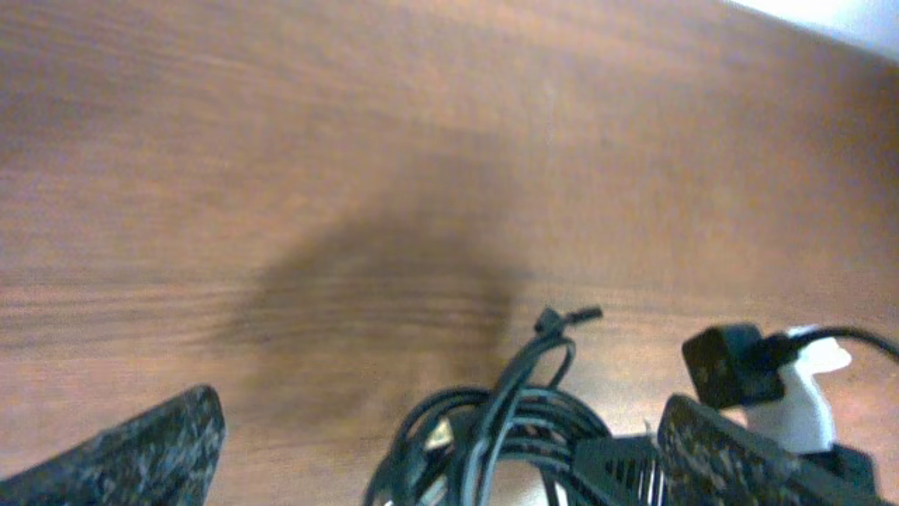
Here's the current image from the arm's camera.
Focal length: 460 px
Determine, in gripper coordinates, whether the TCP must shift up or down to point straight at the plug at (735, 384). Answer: down
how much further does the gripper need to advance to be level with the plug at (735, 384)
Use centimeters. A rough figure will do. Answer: approximately 10 cm
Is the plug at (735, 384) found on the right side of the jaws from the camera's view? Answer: yes
